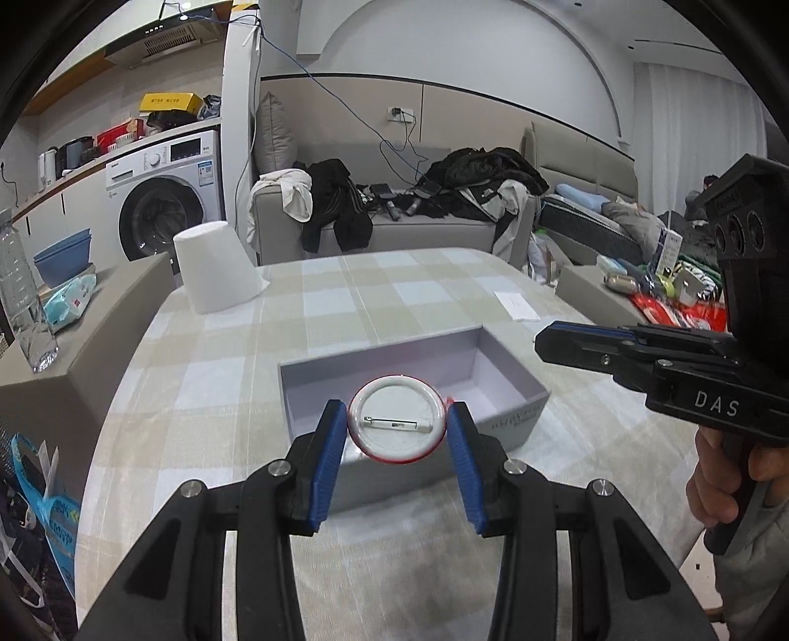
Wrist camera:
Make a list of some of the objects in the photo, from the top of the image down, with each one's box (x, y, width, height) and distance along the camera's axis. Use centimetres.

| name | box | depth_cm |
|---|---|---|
| gray pillow | [253, 92, 45, 82] | 113.4 |
| gray sofa | [251, 143, 287, 126] | 107.8 |
| black jacket | [420, 147, 129, 49] | 133.9 |
| black jacket | [302, 159, 71, 94] | 120.8 |
| gray pillow | [602, 202, 63, 61] | 119.2 |
| white paper roll | [174, 221, 95, 93] | 38.0 |
| gray sofa | [556, 265, 91, 62] | 45.7 |
| white paper card | [494, 292, 46, 28] | 45.5 |
| gray cardboard box | [280, 326, 270, 185] | 25.2 |

